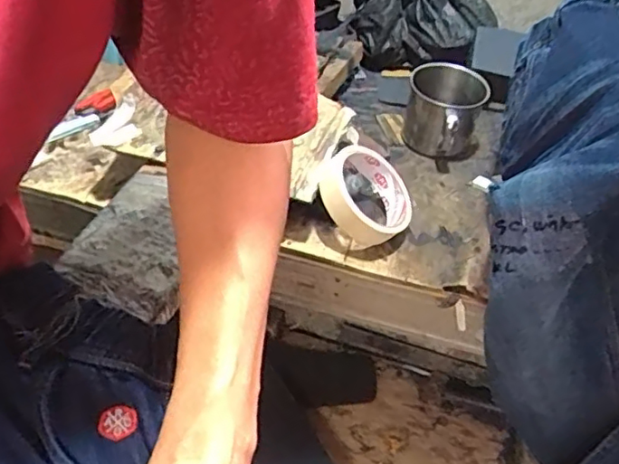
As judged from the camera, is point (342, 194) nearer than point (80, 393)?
No

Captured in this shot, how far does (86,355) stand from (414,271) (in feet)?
0.931

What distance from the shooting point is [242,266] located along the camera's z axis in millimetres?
353

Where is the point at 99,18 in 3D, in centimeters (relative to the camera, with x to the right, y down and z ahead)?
(-9.4, -9.6, 27.1)

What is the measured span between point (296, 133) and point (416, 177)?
0.324 meters

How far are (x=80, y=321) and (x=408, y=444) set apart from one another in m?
1.048

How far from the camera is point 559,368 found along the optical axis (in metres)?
0.472

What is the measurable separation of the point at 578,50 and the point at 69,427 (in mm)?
431

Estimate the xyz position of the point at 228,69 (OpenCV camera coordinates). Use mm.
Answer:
(-42, -85, 312)

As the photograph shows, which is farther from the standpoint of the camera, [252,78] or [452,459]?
[452,459]

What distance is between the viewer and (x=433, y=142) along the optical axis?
2.147 ft

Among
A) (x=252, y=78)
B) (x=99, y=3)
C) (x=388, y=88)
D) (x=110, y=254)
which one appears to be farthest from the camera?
(x=388, y=88)

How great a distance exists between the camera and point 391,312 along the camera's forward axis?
1.860 feet

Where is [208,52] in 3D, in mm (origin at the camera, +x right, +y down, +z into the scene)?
(-53, -94, 314)

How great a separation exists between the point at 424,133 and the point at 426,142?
1.1cm

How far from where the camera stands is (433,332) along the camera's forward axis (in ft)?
1.858

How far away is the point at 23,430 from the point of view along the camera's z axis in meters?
0.349

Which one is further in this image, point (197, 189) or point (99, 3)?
point (197, 189)

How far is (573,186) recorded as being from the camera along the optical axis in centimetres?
38.8

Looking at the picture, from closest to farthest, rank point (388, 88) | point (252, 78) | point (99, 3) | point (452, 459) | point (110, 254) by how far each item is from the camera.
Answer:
point (99, 3)
point (252, 78)
point (110, 254)
point (388, 88)
point (452, 459)

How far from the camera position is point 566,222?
0.389 meters

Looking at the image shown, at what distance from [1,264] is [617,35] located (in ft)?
1.544

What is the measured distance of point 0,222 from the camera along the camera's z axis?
41.8 cm
